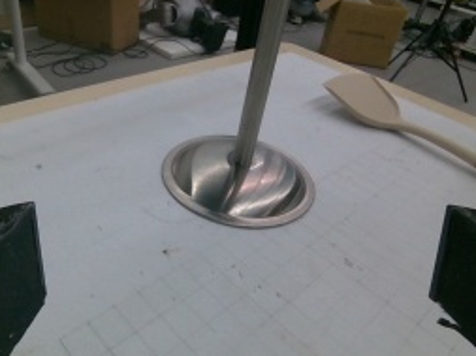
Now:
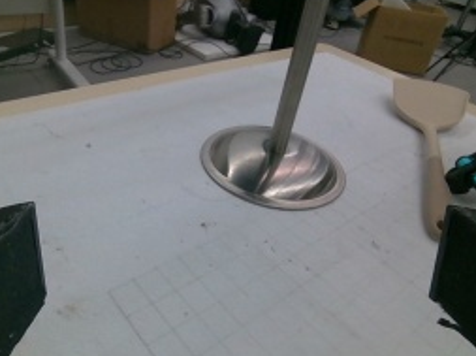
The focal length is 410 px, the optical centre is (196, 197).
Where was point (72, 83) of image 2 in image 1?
[33, 88]
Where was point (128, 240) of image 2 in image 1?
[82, 275]
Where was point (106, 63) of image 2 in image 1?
[68, 65]
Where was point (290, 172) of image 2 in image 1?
[257, 186]
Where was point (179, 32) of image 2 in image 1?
[143, 31]
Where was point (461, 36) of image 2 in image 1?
[420, 29]
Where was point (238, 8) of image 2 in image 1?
[201, 5]
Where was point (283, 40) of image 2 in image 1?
[246, 40]
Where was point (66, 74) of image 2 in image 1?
[27, 78]
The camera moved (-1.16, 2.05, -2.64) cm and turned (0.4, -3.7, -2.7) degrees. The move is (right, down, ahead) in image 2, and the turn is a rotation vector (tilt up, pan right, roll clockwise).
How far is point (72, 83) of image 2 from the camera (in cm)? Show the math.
Match in image 1: (33, 88)
Lens distortion: small
Without the rotation = (33, 88) rotated by (-0.4, 3.7, 2.7) degrees = (68, 87)
Shift in x = 68 - 72 = -4 px, too small to triangulate
Depth by eye ≈ 185.7 cm
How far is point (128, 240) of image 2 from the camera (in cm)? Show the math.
Match in image 1: (82, 275)
Lens distortion: small
Without the rotation = (82, 275) rotated by (-0.4, 3.7, 2.7) degrees = (106, 272)
Shift in y = 272 - 240 = 32 px
Pixels from centre = 272 - 197 = 75 px
Depth = (focal length * move down - pixels from centre * move ahead) / shift = (410 * 2.05 - 75 * (-2.64)) / 32 = (840.5 - (-198)) / 32 = 1038.5 / 32 = 32.5 cm
